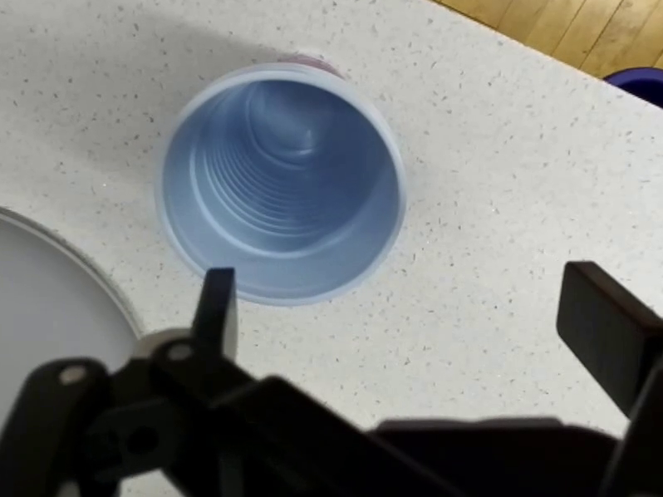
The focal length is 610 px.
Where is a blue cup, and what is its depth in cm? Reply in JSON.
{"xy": [281, 184], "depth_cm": 31.6}
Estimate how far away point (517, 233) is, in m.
0.36
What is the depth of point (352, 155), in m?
0.30
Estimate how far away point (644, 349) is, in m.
0.13
